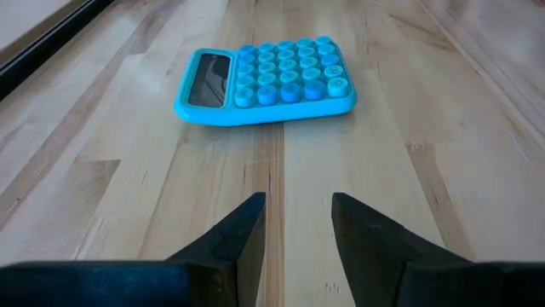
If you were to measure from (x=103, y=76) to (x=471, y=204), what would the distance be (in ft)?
1.299

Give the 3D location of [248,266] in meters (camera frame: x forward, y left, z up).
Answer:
(0.071, 0.007, -0.028)

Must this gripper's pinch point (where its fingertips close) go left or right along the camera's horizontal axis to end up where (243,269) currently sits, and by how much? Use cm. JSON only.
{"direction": "left", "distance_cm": 1.8}

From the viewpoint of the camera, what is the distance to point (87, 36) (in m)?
0.432

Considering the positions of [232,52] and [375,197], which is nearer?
[375,197]

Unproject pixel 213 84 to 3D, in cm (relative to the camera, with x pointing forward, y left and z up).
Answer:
(24.7, 5.5, 6.4)

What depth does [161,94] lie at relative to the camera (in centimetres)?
29.6

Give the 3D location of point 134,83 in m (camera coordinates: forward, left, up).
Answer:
(0.318, 0.162, 0.085)

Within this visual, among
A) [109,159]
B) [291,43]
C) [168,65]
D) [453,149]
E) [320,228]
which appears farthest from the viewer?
[168,65]

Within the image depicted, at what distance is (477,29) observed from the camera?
31.3 cm

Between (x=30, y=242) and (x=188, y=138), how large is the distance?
0.132 meters

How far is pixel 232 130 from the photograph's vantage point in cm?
24.3

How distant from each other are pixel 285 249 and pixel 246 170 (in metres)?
0.069

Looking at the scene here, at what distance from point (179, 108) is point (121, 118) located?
0.091m

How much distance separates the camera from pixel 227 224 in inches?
3.00

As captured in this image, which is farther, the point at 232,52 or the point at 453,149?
the point at 232,52

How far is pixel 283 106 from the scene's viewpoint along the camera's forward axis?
0.723 ft

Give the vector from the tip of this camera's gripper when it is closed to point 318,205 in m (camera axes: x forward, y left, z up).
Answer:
(0.075, -0.019, -0.013)

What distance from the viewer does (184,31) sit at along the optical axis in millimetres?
400

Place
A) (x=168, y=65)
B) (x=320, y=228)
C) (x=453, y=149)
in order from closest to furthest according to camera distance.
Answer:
(x=320, y=228) → (x=453, y=149) → (x=168, y=65)

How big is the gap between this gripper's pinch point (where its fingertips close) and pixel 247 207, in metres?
0.028

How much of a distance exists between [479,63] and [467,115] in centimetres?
8.5

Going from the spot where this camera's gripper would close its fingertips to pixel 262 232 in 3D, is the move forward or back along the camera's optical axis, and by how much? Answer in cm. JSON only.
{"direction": "back", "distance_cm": 1.9}

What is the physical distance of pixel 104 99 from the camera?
30.3 centimetres

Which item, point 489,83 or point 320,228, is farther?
point 489,83

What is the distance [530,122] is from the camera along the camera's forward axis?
21.2 centimetres
